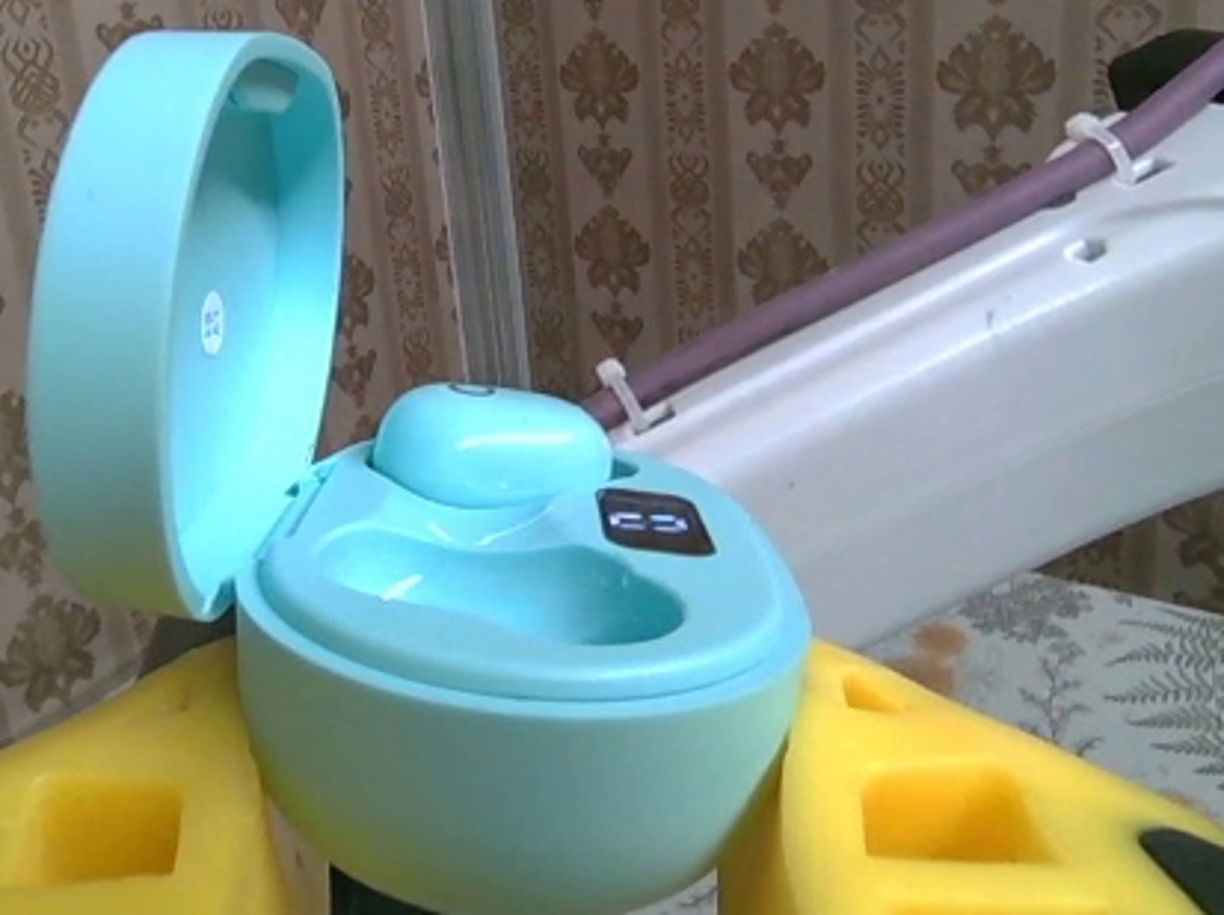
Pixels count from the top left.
Assuming the lid located at <167, 495> and the earbud located at <475, 448> were identical in real size, which would cover fewer pixels, the lid located at <167, 495> or the earbud located at <475, 448>?
Answer:
the earbud
Suppose the lid located at <167, 495> is pushed on its right side, camera view. Does it slide toward the earbud located at <475, 448>?
Answer:
no
Knock the earbud located at <475, 448> into the lid located at <167, 495>: which way does the lid located at <167, 495> go on camera, left or right?
Answer:
left
A shout from the camera bounces off each object. Which of the lid located at <167, 495> or the earbud located at <475, 448> sends its echo back quicker?
Answer:
the lid
